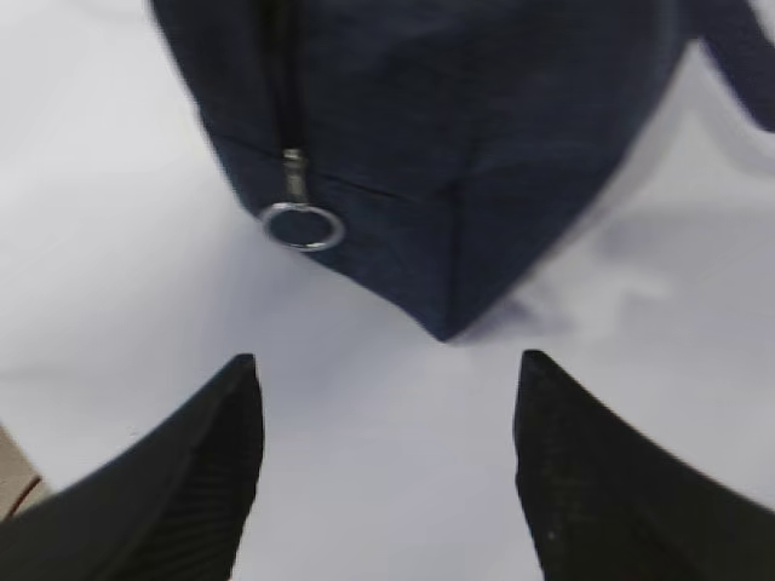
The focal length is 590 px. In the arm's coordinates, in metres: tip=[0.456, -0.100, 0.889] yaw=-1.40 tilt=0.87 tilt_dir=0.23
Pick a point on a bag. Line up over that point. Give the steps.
Bag: at (415, 144)
Spot straight below the gripper: (404, 469)
Gap right in the image ~ 0.008 m
Gap up in the image ~ 0.073 m
Image right, in the arm's axes = (cos(yaw), sin(yaw)) = (cos(-1.40), sin(-1.40)) = (0.170, -0.985)
Image up, in the arm's axes = (-sin(yaw), cos(yaw)) = (0.985, 0.170)
Move = gap right * image right + gap up * image up = 0.008 * (0.170, -0.985) + 0.073 * (0.985, 0.170) = (0.073, 0.005) m
Target = tip + move = (0.456, -0.100) + (0.073, 0.005) = (0.529, -0.095) m
Distance to move = sqrt(0.073**2 + 0.005**2) = 0.073 m
Lined up before moving (within 0.02 m)? 0.073 >= 0.02, so no
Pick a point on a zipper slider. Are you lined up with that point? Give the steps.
Zipper slider: at (294, 162)
Spot straight below the gripper: (404, 469)
Gap right in the image ~ -0.032 m
Gap up in the image ~ 0.090 m
Image right, in the arm's axes = (cos(yaw), sin(yaw)) = (cos(-1.40), sin(-1.40)) = (0.170, -0.985)
Image up, in the arm's axes = (-sin(yaw), cos(yaw)) = (0.985, 0.170)
Move = gap right * image right + gap up * image up = -0.032 * (0.170, -0.985) + 0.090 * (0.985, 0.170) = (0.083, 0.047) m
Target = tip + move = (0.456, -0.100) + (0.083, 0.047) = (0.539, -0.053) m
Distance to move = sqrt(0.083**2 + 0.047**2) = 0.095 m
Lined up (within 0.02 m)? 0.095 >= 0.02, so no
